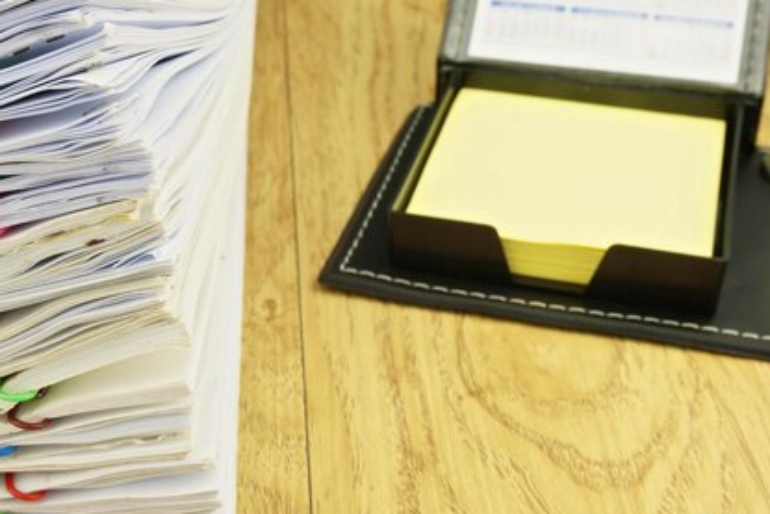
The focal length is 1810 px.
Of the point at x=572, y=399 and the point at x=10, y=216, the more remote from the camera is the point at x=572, y=399.
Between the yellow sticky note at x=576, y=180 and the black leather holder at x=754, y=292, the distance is 6.4 cm.
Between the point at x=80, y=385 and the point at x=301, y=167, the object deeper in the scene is the point at x=301, y=167.
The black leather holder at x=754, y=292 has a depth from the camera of 53.9 cm.
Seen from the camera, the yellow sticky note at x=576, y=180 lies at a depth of 55.7 cm.
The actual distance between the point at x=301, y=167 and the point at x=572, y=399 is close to 14.0 cm.
